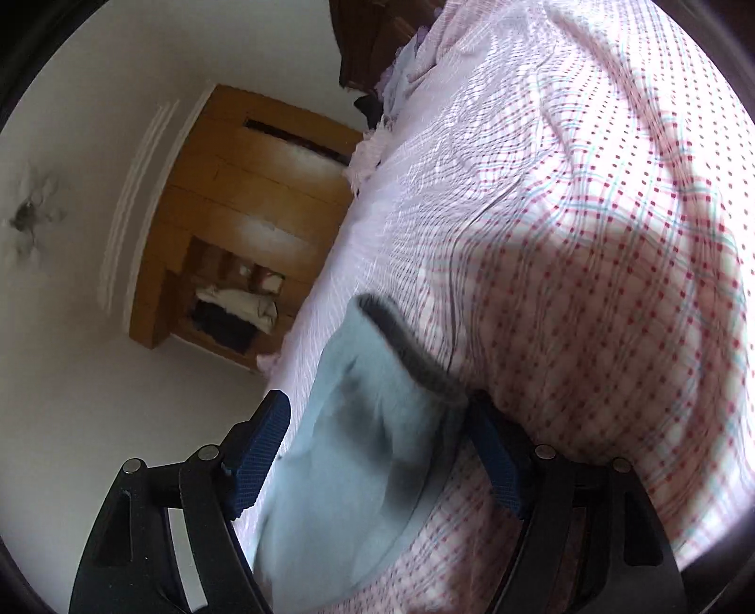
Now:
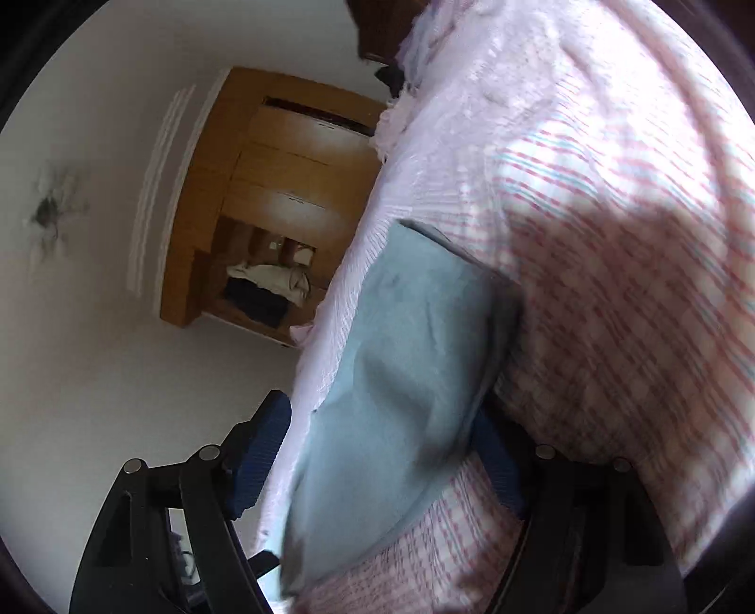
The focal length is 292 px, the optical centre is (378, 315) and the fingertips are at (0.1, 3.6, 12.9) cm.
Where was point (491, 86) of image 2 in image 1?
[462, 144]
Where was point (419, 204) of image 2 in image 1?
[383, 264]
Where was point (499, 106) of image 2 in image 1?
[466, 171]
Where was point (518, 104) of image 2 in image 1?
[487, 174]
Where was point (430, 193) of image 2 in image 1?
[394, 253]
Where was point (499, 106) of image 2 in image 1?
[467, 172]
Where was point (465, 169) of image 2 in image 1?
[430, 233]
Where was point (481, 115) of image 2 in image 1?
[449, 176]
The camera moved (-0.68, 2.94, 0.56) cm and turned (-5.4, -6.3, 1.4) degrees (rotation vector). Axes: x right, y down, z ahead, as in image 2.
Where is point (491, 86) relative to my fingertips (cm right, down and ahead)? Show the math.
In image 1: (462, 144)
Lens distortion: too large to triangulate
Depth ≈ 17.6 cm
Right of the camera ≈ 9.6 cm
Down from the camera ≈ -19.5 cm
Offset = (right, down, depth) - fingertips = (9.6, -19.5, 17.6) - (0.1, 3.6, 12.9) = (9.5, -23.1, 4.7) cm
Between the fingers? no
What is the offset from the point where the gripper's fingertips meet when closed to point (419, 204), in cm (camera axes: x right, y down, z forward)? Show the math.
In image 1: (383, 264)
Lens distortion: too large to triangulate
Depth ≈ 29.0 cm
Right of the camera ≈ 4.3 cm
Down from the camera ≈ -11.7 cm
Offset = (right, down, depth) - fingertips = (4.3, -11.7, 29.0) - (0.1, 3.6, 12.9) = (4.2, -15.3, 16.1) cm
Between the fingers? no
